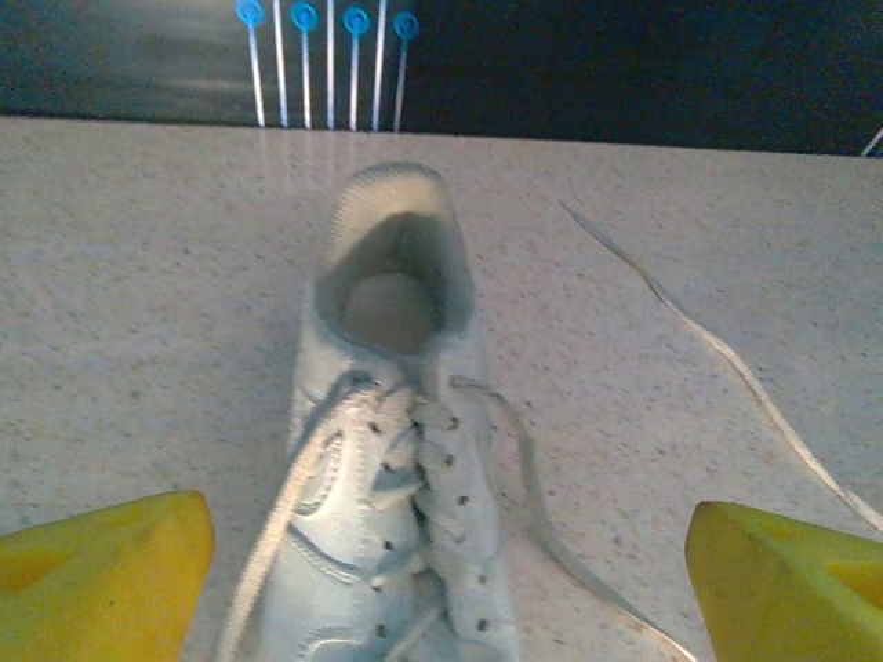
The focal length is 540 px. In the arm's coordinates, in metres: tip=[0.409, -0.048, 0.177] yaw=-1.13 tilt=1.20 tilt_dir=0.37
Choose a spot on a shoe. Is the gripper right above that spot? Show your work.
Shoe: pixel (378, 564)
Going straight down, the gripper lands at: (397, 640)
Error right in the picture ≈ -0.008 m
Error up in the picture ≈ 0.021 m
Picture right, in the arm's axes = (cos(yaw), sin(yaw)) = (cos(-1.13), sin(-1.13)) = (0.427, -0.904)
Picture up, in the arm's axes = (-sin(yaw), cos(yaw)) = (0.904, 0.427)
Move = error right × picture right + error up × picture up = -0.008 × (0.427, -0.904) + 0.021 × (0.904, 0.427) = (0.016, 0.016) m
Goal = tip + move = (0.409, -0.048) + (0.016, 0.016) = (0.425, -0.032) m
Length of the move = √(0.016² + 0.016²) = 0.023 m
Lined up (within 0.02 m)? 0.023 ≥ 0.02, so no
